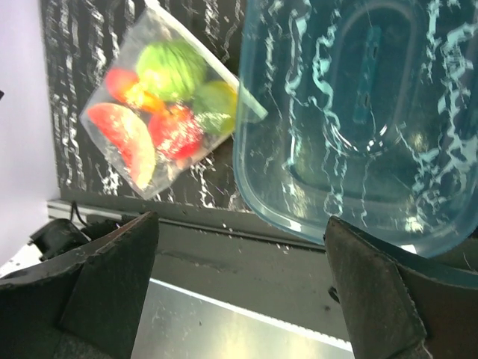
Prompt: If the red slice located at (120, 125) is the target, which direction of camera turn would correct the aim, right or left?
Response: left

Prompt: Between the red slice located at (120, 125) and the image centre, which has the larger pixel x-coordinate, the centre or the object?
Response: the centre

